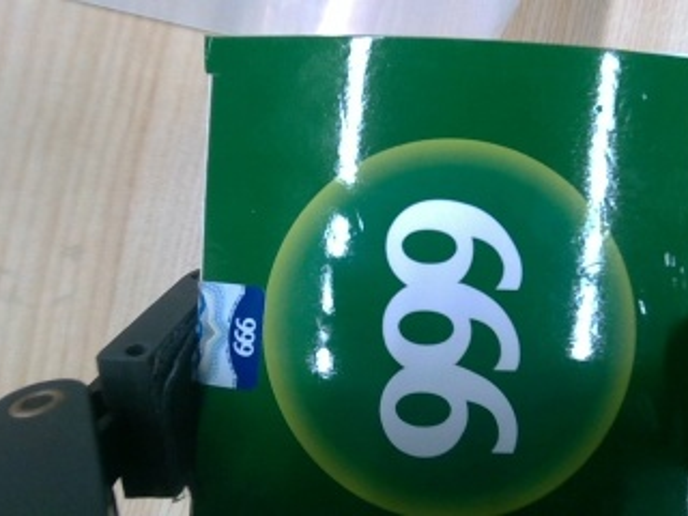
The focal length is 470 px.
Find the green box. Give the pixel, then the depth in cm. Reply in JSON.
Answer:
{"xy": [450, 280], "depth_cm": 6.1}

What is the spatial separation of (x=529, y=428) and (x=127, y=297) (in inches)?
5.56

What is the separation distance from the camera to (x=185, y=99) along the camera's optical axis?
0.16m

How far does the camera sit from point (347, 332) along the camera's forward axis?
0.06 meters

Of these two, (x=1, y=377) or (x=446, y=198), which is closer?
(x=446, y=198)

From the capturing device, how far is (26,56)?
167 millimetres

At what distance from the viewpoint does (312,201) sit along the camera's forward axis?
0.06 m

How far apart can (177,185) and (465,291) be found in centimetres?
12.7

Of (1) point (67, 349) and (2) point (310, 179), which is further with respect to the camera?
(1) point (67, 349)

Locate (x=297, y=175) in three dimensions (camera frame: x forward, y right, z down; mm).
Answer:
(64, -6, -11)

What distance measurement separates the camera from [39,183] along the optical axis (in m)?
0.17

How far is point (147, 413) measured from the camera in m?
0.06

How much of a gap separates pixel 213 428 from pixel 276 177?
36 millimetres

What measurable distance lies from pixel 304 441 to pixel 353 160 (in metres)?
0.04

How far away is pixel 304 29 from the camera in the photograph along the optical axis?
0.522 feet

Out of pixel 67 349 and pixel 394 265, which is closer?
pixel 394 265

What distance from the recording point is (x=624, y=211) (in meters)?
0.06

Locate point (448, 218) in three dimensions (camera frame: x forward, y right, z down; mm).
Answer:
(61, 14, -5)
